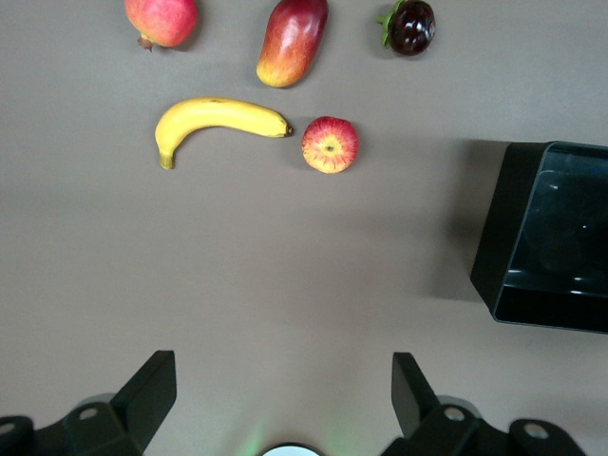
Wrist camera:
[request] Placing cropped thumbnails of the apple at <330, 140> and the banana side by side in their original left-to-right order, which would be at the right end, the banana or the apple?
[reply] The apple.
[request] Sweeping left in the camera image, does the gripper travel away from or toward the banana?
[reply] Toward.
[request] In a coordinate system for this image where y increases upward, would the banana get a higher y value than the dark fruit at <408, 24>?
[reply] No.
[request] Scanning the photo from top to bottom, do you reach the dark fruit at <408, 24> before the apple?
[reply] Yes.
